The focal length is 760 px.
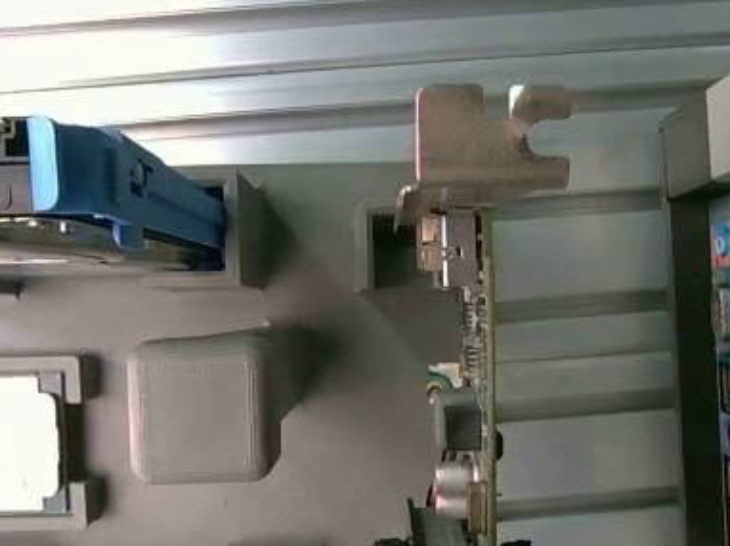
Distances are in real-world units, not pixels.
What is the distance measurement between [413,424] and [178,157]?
0.14 m

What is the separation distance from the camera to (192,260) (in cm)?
25.0

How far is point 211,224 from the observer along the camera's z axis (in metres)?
0.24

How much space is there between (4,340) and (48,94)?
3.85 inches

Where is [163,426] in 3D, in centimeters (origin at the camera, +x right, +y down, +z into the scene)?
(-4.0, 3.1, 15.2)

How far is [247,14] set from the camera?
304mm

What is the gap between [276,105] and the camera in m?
0.30

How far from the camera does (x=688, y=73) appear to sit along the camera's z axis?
0.29 meters

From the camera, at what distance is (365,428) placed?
0.954 ft

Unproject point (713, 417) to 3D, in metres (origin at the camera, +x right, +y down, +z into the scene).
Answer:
(0.131, 0.054, 0.271)

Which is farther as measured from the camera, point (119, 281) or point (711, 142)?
point (119, 281)

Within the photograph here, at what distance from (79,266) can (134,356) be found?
86mm

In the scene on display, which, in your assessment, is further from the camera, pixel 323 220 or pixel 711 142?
pixel 323 220

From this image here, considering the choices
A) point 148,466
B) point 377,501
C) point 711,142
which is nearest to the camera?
point 148,466

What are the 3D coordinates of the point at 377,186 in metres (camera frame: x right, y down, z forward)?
(0.005, -0.033, 0.295)

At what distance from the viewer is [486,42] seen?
29.9 cm

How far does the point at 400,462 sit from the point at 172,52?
18.3 centimetres

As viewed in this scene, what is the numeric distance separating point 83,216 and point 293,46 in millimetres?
168

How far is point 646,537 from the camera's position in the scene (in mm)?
287

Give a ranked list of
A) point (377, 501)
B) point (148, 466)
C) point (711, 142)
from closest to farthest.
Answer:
point (148, 466) < point (711, 142) < point (377, 501)

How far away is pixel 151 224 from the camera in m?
0.18

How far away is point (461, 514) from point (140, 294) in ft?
0.60

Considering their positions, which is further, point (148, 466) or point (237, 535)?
point (237, 535)
